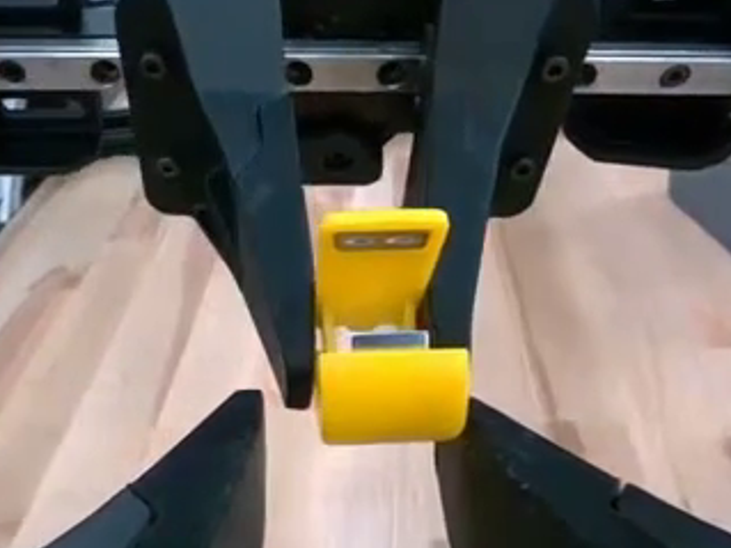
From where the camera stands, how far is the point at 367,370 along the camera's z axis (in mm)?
93

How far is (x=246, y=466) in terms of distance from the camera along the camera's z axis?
0.079 m

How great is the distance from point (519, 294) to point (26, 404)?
10.84 inches

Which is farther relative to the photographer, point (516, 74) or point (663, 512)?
point (516, 74)

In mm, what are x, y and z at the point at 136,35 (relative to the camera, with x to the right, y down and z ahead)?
(-41, -42, 130)

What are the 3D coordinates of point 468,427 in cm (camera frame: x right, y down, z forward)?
(1.3, 1.9, 9.5)

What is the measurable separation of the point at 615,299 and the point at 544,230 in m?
0.083

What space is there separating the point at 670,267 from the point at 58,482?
1.131ft

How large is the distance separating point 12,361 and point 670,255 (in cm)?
38.5

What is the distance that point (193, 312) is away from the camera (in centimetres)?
44.0

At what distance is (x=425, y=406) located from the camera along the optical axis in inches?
3.70

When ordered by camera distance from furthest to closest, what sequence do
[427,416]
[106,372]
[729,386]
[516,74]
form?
1. [106,372]
2. [729,386]
3. [516,74]
4. [427,416]

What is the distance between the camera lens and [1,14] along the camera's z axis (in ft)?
0.490

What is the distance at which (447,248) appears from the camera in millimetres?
108

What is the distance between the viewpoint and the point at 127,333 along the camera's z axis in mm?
427

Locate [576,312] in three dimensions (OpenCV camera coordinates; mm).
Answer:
(111, 21, 409)

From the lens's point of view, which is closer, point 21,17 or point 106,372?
point 21,17

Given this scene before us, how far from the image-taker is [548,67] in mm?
143

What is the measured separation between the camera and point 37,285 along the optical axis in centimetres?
48.3

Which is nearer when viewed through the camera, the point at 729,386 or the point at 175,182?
the point at 175,182

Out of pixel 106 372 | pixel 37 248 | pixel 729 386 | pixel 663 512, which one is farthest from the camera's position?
pixel 37 248

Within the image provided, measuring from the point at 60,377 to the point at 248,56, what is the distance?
32.9 cm

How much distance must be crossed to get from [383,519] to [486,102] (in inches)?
8.65
